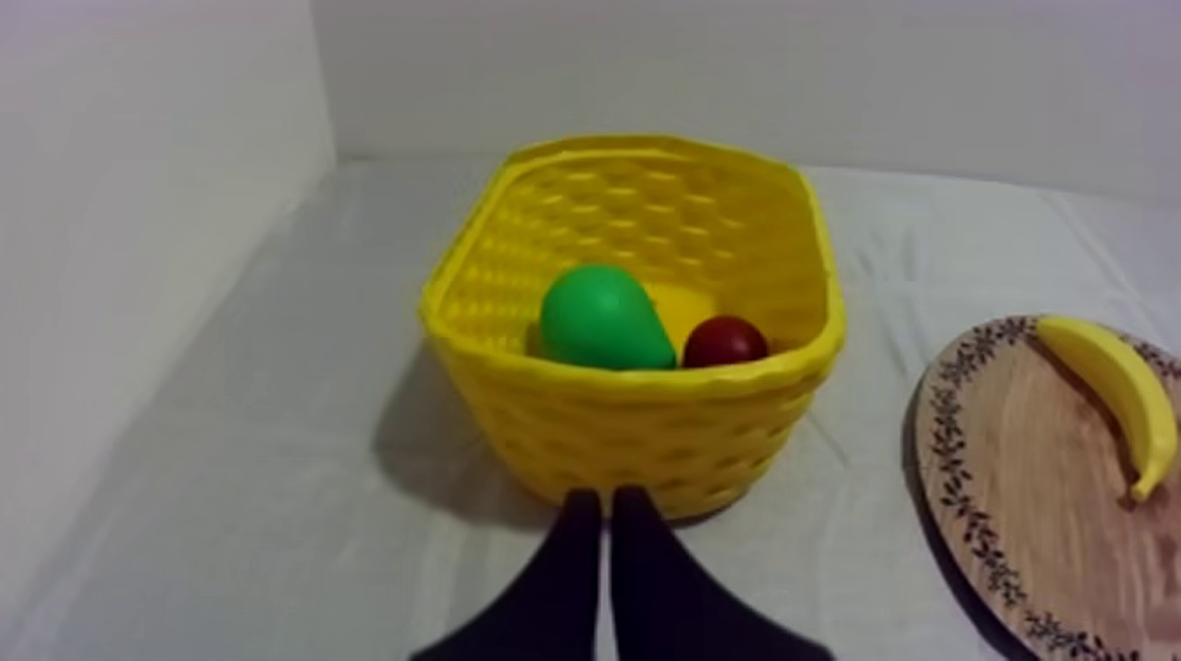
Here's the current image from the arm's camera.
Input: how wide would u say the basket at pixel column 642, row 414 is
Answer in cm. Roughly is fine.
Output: 18 centimetres
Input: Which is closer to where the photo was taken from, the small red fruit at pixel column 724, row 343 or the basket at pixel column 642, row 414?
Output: the basket
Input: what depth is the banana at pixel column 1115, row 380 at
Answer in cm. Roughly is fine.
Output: 33 centimetres
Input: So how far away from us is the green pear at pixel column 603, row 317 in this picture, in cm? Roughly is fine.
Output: 33 centimetres
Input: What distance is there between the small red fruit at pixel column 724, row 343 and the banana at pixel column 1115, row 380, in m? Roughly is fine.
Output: 0.26 metres
